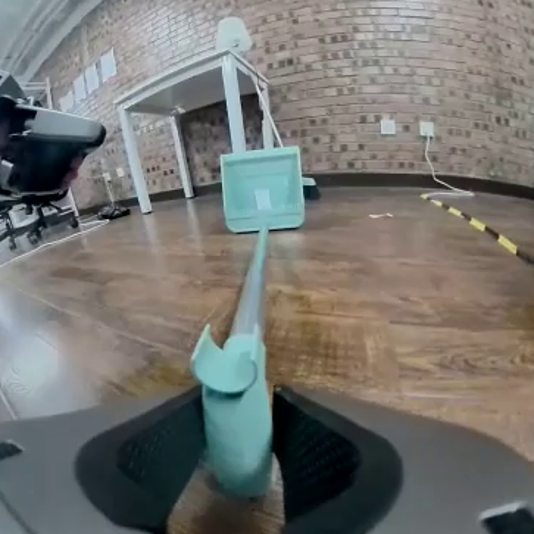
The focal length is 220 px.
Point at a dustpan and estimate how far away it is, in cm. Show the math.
Position in the image: (264, 193)
Endpoints: (222, 193), (301, 186)
Size in pixels = sqrt((301 - 222)**2 + (193 - 186)**2) = 79 px
Real size ~ 23.4 cm
Distance = focal length * real size / size in pixels = 220 * 23.4 / 79 = 65.2 cm
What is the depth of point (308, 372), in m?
0.182
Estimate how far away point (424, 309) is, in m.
0.227
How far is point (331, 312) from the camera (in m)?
0.253
